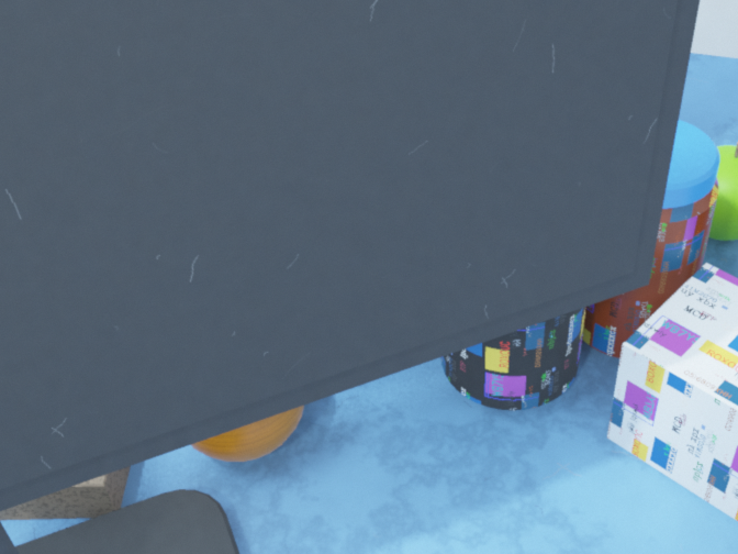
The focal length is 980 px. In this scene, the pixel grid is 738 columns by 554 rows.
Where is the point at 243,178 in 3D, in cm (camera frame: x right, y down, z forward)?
(-3.5, -2.8, 28.0)

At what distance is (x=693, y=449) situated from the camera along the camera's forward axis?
1.517 ft

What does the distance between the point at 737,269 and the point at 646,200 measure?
0.894ft

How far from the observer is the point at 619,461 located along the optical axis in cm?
49.8

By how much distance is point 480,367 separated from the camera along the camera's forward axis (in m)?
0.50

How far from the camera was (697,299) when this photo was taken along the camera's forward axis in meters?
0.48

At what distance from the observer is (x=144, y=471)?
20.26 inches

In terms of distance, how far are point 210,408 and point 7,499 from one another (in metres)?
0.07

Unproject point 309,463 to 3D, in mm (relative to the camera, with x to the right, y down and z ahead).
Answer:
(-31, 96, 511)

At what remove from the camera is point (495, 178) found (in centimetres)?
31.7

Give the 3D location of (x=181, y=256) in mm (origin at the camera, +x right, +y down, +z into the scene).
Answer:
(-55, -6, 289)

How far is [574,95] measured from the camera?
30.6cm

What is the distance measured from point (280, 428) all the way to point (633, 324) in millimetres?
194

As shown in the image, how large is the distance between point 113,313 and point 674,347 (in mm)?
272

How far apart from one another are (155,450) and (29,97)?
141 millimetres

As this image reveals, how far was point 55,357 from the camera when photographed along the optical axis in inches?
11.63

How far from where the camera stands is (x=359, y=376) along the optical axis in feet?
1.16

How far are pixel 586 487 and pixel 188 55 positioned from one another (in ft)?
1.07
